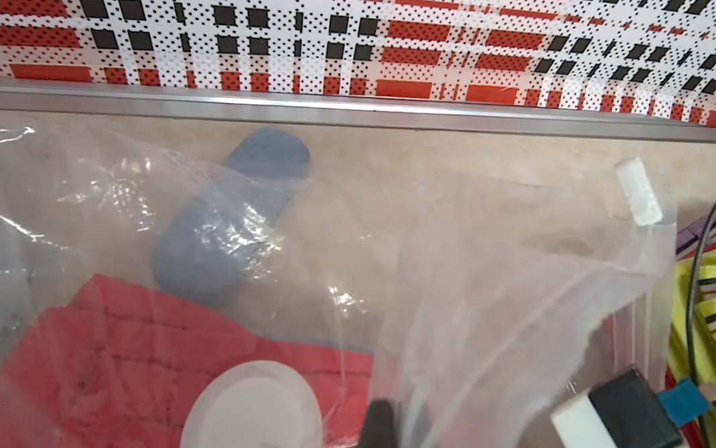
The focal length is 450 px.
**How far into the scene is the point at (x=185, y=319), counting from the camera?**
I'd estimate 26.5 cm.

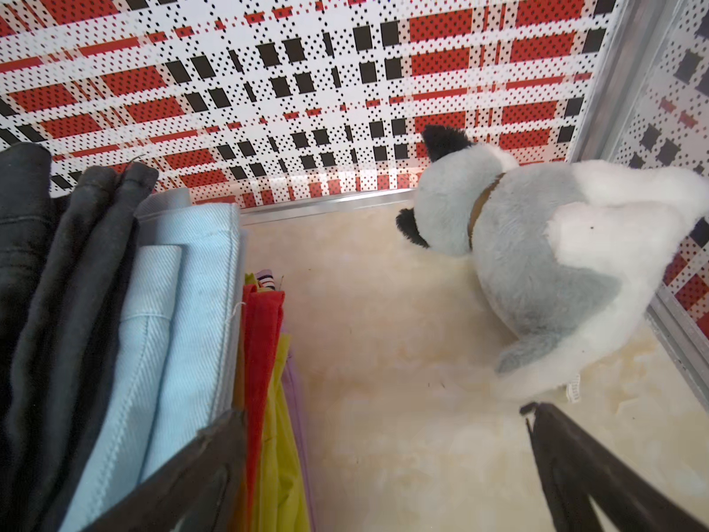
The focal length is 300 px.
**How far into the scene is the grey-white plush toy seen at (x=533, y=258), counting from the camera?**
I'd estimate 19.2 cm.

